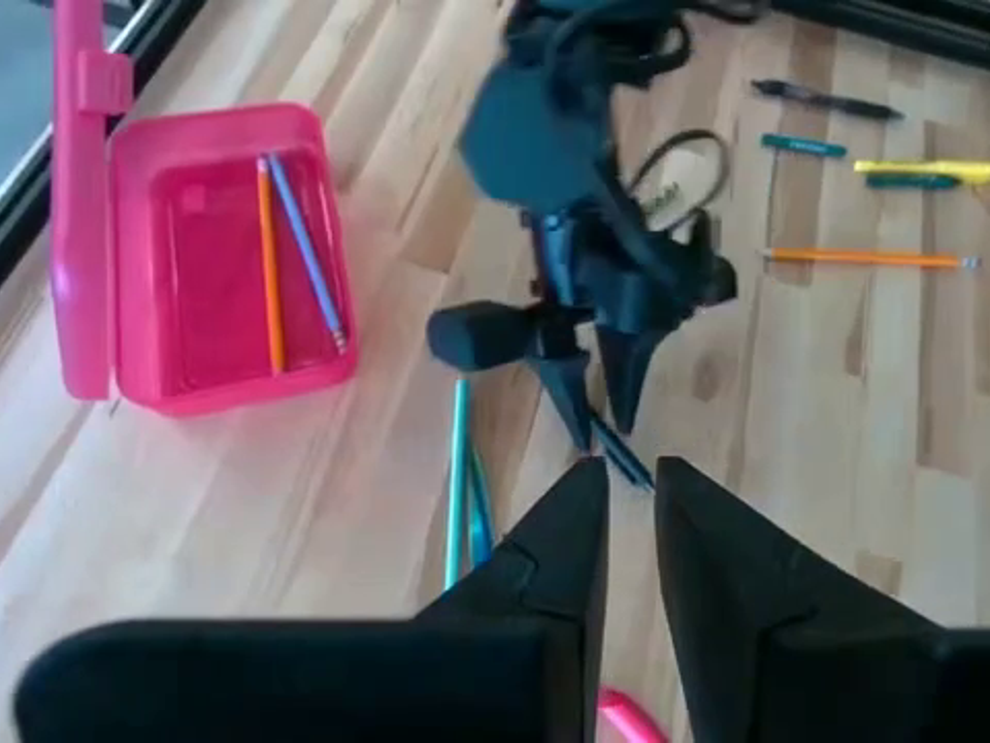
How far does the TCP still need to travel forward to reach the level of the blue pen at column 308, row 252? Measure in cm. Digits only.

37.6

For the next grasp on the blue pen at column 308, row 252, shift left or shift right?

left

